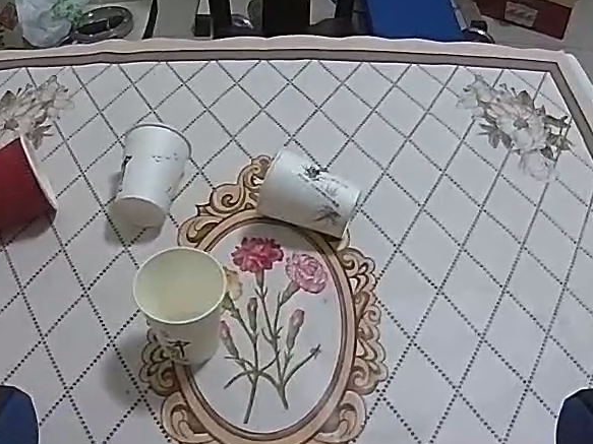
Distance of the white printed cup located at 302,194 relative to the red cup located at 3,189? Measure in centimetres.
About 30.2 cm.
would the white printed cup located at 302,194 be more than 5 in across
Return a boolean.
False
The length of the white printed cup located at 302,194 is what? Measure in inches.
About 3.6 in.
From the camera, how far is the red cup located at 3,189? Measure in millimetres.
About 585 mm.
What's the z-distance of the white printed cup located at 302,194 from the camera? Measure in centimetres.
About 60.4 cm.
